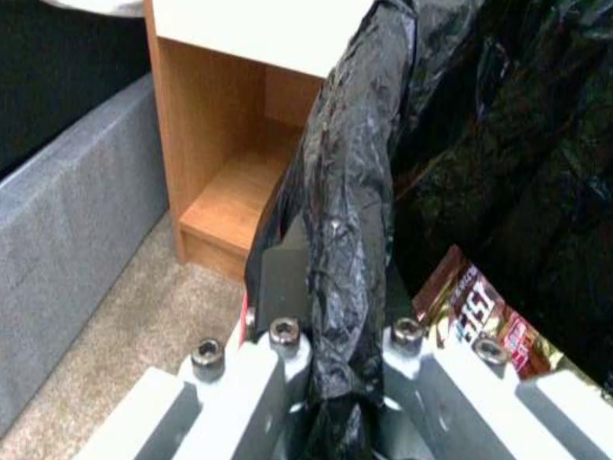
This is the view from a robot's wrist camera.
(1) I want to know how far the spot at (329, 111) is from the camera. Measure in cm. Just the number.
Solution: 11.9
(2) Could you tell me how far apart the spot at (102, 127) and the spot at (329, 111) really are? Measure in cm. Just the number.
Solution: 50.1
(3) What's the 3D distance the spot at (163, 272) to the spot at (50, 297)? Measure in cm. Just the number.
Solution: 17.8
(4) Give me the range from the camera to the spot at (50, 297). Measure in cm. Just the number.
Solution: 46.0
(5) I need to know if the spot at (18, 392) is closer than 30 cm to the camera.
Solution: no
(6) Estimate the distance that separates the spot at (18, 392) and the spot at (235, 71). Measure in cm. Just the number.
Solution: 47.1
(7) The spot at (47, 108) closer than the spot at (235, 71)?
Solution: yes
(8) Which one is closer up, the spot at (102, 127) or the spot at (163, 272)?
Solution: spot at (102, 127)
